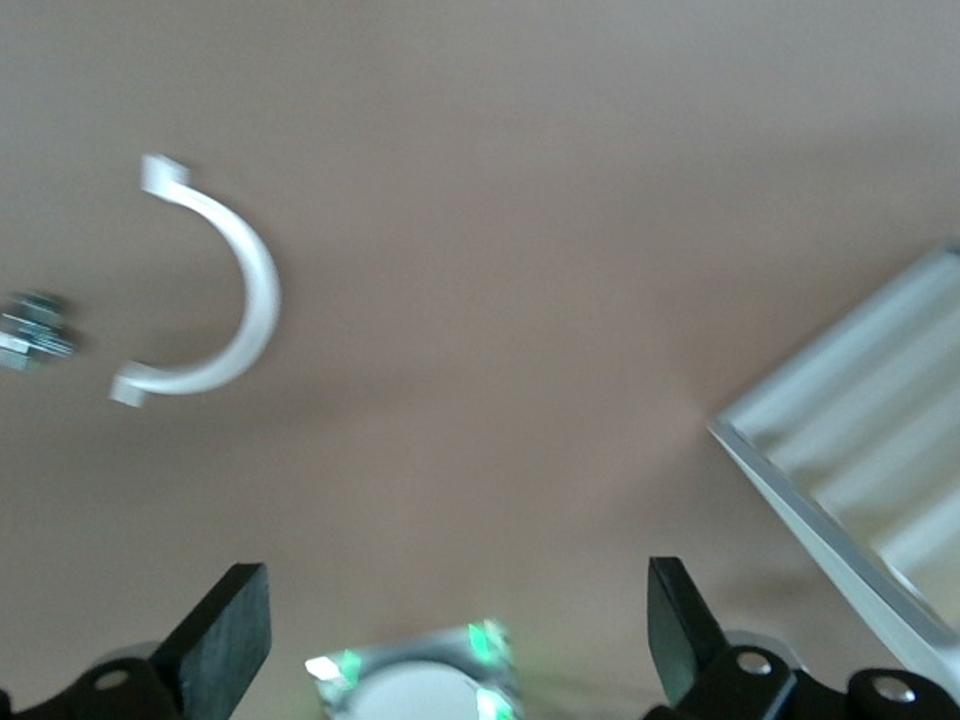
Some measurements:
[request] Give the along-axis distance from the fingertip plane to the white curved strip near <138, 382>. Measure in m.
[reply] 0.341
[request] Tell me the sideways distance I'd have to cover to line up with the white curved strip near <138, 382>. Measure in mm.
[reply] left by 278
